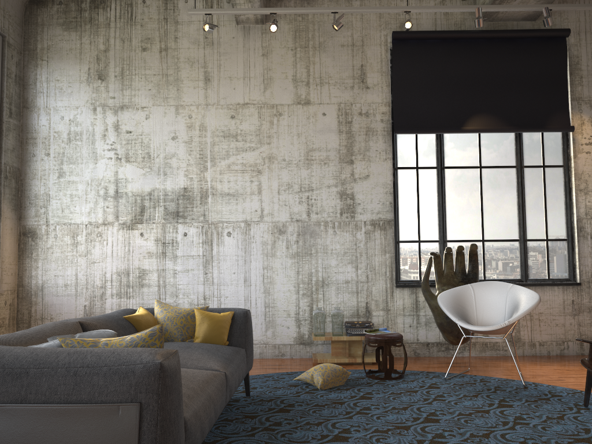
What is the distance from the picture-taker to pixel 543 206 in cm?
717

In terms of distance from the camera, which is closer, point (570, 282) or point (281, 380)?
point (281, 380)

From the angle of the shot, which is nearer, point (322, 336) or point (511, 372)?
point (511, 372)

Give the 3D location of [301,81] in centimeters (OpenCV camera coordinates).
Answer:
(8, -221, 720)

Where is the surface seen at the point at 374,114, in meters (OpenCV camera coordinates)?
(1.10, -1.74, 7.16)

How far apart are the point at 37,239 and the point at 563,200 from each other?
288 inches

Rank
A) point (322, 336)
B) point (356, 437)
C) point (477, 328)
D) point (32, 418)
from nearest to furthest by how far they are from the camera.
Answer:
point (32, 418), point (356, 437), point (477, 328), point (322, 336)

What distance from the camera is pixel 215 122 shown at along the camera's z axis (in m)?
7.16

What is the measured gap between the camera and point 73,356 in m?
2.09

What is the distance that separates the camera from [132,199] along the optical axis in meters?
7.09

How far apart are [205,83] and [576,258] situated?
18.7 ft

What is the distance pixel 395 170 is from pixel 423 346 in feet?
8.00

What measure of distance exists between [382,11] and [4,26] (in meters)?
4.95

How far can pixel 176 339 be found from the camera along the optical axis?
429cm

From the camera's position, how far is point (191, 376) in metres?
3.05

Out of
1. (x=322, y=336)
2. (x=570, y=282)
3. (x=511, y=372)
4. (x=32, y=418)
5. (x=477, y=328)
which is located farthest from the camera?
(x=570, y=282)

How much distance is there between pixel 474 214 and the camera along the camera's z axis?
717 cm

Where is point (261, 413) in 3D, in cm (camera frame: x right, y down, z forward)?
(-28, 143, 421)

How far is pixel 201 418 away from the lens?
8.58 ft

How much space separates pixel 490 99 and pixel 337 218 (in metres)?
2.72

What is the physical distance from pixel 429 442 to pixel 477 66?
5559 mm

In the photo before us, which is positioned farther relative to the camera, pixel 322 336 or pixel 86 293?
pixel 86 293

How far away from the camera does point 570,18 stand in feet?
23.8
